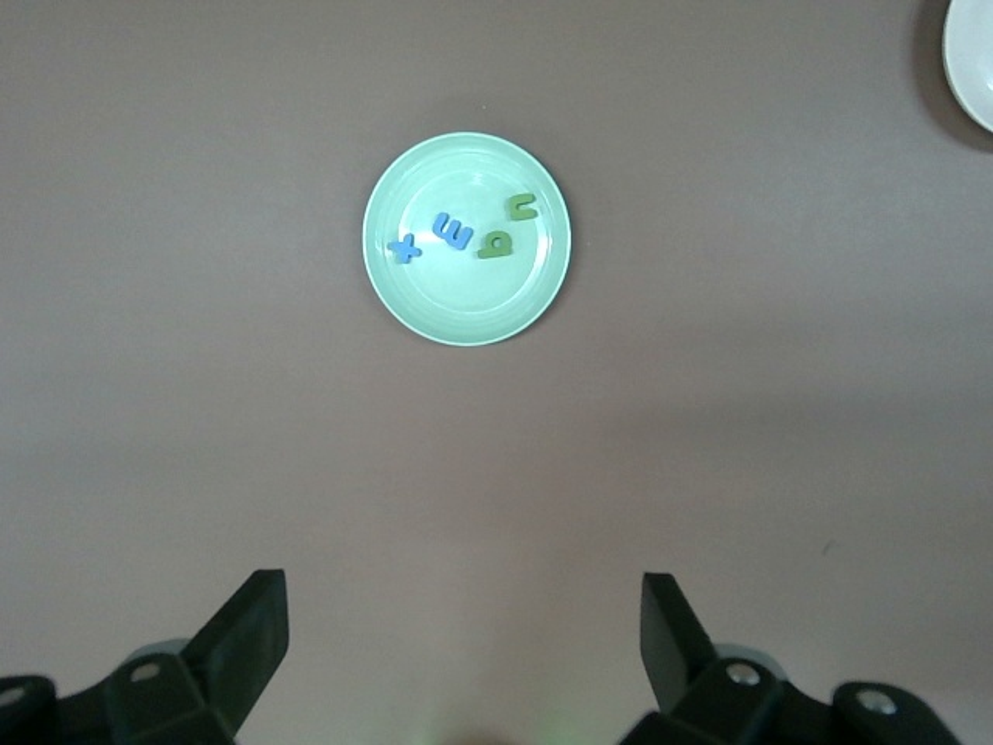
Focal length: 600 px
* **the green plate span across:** 198 millimetres.
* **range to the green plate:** 588 millimetres.
